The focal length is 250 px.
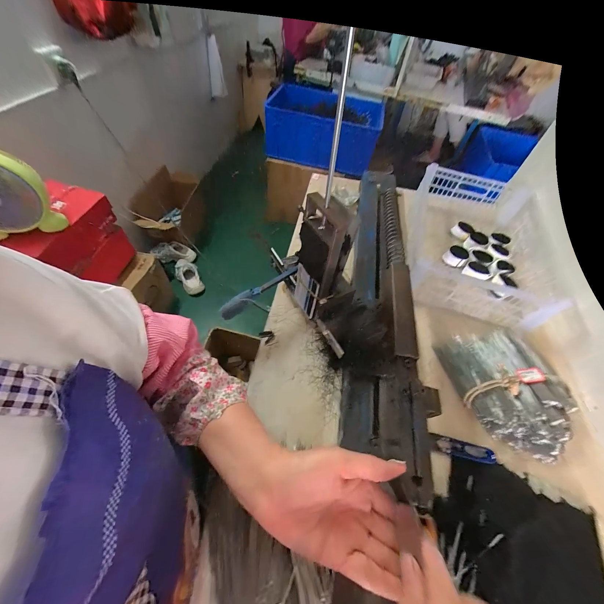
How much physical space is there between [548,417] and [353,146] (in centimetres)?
103.8

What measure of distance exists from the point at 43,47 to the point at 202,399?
4.523 feet

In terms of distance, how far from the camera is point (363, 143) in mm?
1018

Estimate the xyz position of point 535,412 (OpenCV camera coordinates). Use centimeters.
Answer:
(36.7, 17.3, 39.8)

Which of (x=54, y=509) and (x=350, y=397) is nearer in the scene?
(x=54, y=509)

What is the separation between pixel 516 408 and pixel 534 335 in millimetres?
192

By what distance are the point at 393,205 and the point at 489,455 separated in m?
0.449

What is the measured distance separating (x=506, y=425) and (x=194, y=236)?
1.500m

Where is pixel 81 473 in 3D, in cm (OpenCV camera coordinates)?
(-13.3, 10.4, 15.3)

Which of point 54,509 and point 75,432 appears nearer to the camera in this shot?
point 54,509

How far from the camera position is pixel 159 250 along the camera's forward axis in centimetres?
148.1

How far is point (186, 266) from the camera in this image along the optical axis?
1.348 m

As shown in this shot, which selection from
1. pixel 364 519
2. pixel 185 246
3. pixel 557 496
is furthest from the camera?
pixel 185 246

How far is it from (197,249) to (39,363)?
55.79 inches

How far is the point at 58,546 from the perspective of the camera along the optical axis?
0.133 metres

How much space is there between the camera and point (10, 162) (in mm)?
651

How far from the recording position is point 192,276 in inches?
53.82

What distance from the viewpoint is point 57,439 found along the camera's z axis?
0.149m

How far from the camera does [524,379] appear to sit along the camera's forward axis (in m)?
0.420

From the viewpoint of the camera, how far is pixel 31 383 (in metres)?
0.150

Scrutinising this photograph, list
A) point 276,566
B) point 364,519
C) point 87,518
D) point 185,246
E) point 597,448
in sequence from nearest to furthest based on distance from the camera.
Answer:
point 87,518 < point 364,519 < point 276,566 < point 597,448 < point 185,246

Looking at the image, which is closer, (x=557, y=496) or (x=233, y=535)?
(x=233, y=535)

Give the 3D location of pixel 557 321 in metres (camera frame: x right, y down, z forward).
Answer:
(0.502, 0.038, 0.499)
